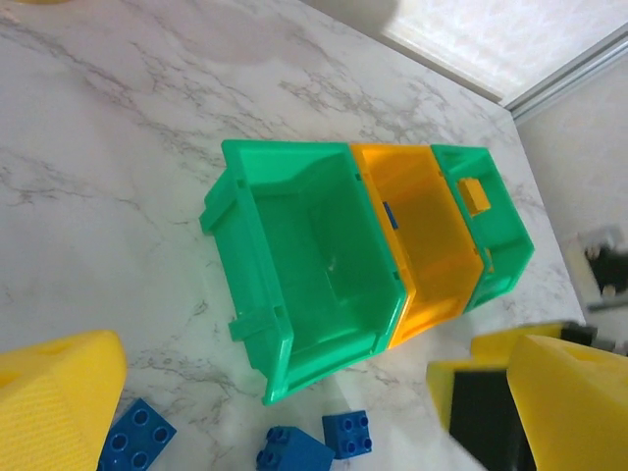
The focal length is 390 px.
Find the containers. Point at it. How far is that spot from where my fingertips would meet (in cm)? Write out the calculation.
Where the fingertips would meet: pixel (316, 353), depth: about 9.5 cm
Containers: pixel (294, 254), depth: about 35.6 cm
Forward = object depth - fingertip depth = 35.6 - 9.5 = 26.1 cm
Right of the fingertips: about -1.7 cm
Down from the fingertips: about -1.1 cm
Straight-line distance = sqrt(forward^2 + right^2 + down^2) = sqrt(26.1^2 + (-1.7)^2 + (-1.1)^2) = 26.2 cm
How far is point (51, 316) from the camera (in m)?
0.239
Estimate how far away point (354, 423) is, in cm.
30.4
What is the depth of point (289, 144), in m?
0.299
